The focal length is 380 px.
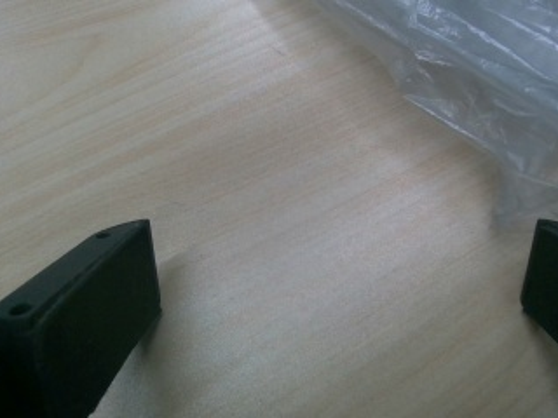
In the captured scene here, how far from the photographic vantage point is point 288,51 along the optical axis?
14.8 centimetres

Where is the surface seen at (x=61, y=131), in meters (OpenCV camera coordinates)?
(-0.075, -0.027, 0.135)

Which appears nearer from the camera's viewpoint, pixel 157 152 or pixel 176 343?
pixel 176 343

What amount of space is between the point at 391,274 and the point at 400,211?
21 mm

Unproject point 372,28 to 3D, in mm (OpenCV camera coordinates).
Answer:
(37, -71, 145)

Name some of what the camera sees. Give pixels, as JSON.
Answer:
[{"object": "clear plastic bag", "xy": [543, 96]}]

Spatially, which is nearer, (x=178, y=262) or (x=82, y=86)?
(x=178, y=262)

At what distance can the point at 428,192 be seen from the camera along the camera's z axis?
0.398 feet

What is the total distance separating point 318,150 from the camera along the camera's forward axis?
129mm

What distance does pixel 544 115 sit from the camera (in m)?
0.121

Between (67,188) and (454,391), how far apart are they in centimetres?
13.1

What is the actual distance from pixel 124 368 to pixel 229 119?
8.4 cm

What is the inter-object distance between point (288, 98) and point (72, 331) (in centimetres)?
10.3

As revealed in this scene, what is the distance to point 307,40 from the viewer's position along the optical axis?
150 mm

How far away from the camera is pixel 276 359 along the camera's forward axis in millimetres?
103

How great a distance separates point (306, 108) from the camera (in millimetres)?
136

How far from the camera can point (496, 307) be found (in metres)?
0.106
